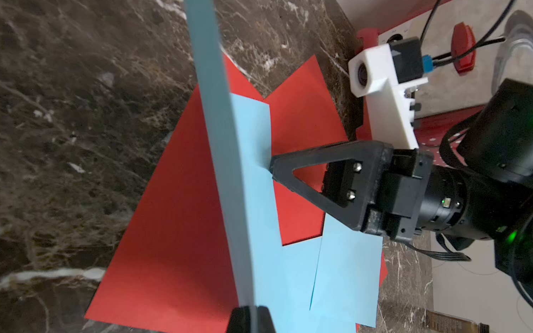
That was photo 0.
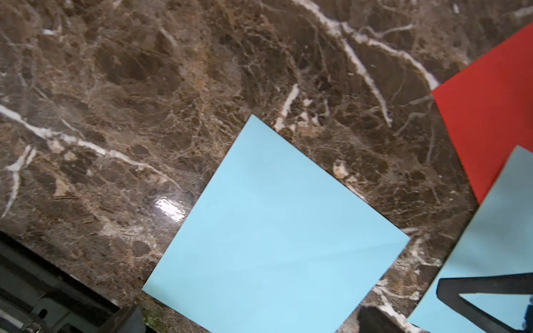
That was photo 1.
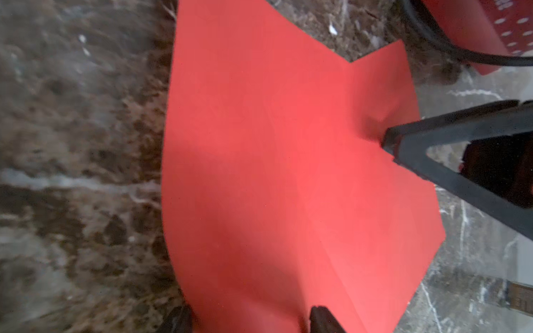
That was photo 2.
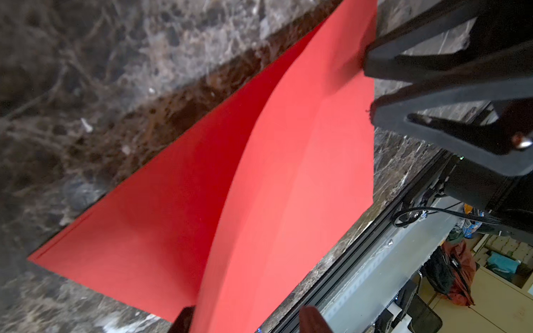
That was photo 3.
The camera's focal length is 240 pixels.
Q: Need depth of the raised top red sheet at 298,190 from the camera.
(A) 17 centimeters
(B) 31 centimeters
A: (A)
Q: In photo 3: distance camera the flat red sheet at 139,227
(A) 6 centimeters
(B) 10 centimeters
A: (B)
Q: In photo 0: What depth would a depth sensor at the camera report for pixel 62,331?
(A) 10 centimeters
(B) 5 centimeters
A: (A)
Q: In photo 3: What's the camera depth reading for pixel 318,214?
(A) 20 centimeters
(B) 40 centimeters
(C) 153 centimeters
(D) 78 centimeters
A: (A)
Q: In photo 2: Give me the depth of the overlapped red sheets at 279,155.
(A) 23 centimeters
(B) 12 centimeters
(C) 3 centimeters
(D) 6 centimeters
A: (B)
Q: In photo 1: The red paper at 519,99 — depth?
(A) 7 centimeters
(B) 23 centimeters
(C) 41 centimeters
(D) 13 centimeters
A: (B)
